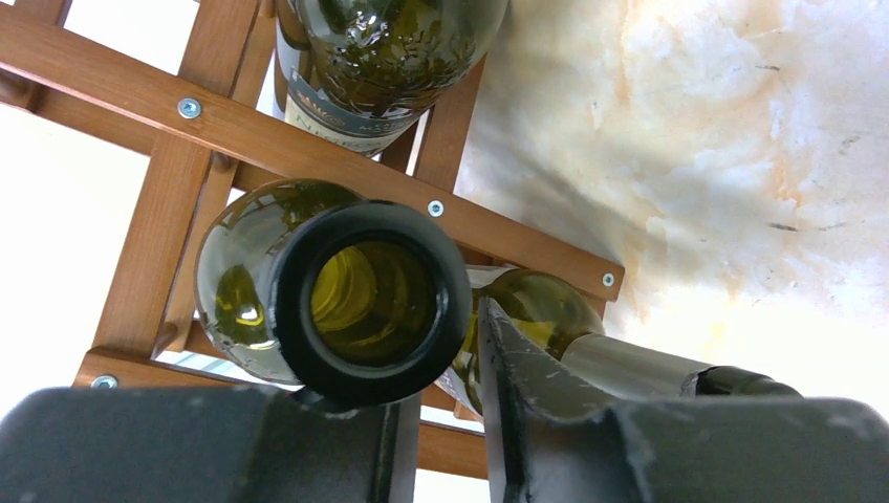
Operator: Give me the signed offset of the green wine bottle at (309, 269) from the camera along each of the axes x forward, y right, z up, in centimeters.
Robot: (6.8, -2.1, -0.3)
